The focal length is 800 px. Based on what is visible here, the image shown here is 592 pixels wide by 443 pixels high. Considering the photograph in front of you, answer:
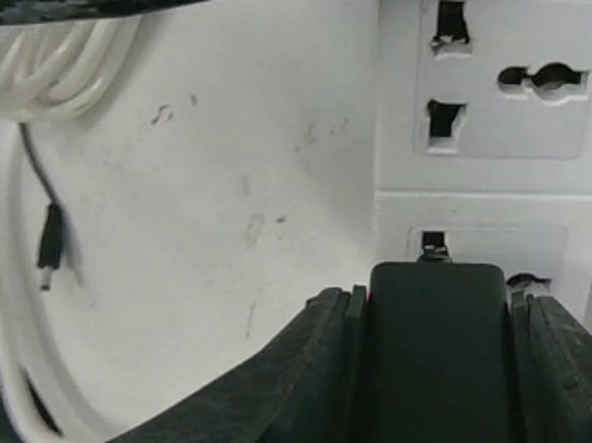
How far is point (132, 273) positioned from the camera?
0.994 ft

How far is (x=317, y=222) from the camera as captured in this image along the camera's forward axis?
26.2 cm

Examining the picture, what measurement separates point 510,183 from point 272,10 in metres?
0.15

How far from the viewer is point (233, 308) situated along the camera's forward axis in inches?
10.87

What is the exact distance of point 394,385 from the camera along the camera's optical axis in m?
0.12

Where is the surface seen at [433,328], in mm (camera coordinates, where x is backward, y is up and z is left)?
(-132, -18, -23)

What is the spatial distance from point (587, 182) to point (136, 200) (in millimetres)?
192

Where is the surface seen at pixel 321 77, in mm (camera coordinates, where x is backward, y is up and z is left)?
(-268, 48, -9)

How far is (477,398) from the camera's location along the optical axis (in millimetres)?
121

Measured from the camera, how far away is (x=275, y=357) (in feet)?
0.36

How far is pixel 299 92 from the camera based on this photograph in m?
0.27

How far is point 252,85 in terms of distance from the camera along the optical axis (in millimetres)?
284

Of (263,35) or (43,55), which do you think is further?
(43,55)

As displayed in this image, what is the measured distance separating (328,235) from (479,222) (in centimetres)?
10.3

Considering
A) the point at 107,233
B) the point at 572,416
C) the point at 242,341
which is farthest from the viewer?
the point at 107,233

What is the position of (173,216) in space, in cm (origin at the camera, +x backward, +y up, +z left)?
(-29.6, 0.2, 4.2)

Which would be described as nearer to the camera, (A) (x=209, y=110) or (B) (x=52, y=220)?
(A) (x=209, y=110)

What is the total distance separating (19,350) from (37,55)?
11.1 cm

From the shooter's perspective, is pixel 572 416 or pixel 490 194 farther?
pixel 490 194

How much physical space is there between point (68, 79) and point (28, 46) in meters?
0.02

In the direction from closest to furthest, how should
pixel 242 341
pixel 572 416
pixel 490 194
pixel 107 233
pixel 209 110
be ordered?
pixel 572 416 → pixel 490 194 → pixel 242 341 → pixel 209 110 → pixel 107 233

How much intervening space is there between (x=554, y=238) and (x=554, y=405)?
0.07 m

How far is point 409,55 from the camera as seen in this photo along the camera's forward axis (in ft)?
0.48
